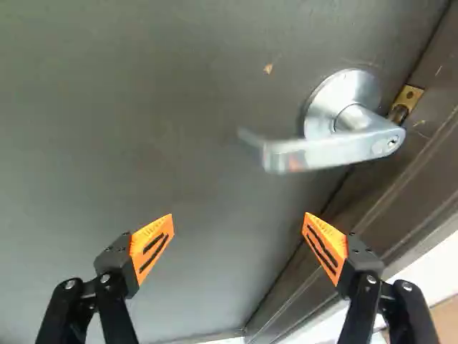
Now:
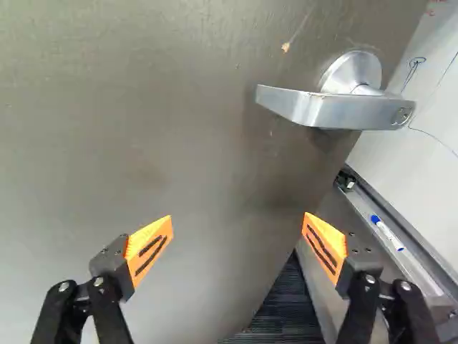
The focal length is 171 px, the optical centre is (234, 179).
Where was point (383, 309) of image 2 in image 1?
on the gripper
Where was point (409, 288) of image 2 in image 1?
on the gripper
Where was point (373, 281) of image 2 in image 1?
on the gripper
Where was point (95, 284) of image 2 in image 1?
on the gripper
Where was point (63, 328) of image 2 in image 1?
on the gripper
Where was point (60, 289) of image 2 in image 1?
on the gripper
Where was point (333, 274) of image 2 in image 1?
on the gripper
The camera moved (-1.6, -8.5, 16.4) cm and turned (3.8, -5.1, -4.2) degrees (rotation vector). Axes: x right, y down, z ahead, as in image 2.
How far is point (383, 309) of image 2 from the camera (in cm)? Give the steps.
Match in image 1: it moves with the camera, so can't triangulate
Estimated depth ≈ 10.2 cm
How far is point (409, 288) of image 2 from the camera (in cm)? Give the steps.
Match in image 1: it moves with the camera, so can't triangulate
Estimated depth ≈ 9.5 cm
